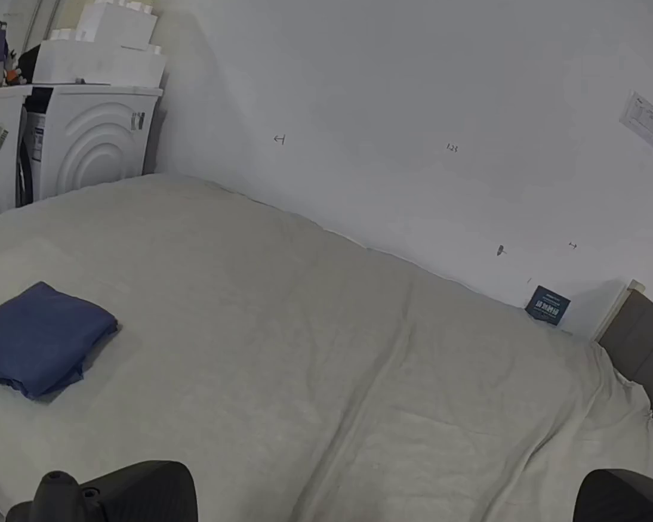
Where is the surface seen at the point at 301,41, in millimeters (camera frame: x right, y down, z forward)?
(-133, -872, 1183)

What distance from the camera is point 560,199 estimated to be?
1073 millimetres

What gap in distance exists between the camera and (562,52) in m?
0.91

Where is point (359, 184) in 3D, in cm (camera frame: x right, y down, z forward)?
(12.1, -29.8, 128.4)

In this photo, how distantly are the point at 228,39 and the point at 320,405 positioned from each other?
1.48 metres

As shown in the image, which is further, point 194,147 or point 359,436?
point 194,147

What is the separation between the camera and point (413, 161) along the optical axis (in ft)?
3.95

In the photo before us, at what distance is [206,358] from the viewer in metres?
0.50

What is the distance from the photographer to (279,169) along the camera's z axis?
1.36 meters

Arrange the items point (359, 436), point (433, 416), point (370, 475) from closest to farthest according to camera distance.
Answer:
point (370, 475) < point (359, 436) < point (433, 416)

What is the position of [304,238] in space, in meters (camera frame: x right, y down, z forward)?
(-0.072, -0.071, 1.084)

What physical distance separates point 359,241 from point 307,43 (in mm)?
833

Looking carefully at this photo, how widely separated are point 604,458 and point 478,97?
47.06 inches

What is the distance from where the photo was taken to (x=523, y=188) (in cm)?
111.0

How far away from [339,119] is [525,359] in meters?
1.05

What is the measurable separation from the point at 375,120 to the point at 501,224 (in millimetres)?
620

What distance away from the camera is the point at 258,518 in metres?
0.29

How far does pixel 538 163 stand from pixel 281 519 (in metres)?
1.32

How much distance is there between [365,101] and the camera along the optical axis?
1.19 metres

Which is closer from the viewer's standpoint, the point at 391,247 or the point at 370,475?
the point at 370,475

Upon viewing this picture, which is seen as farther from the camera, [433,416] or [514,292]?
[514,292]

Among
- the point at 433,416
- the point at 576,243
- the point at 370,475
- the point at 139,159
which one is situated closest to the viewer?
the point at 370,475

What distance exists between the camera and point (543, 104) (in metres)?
1.00
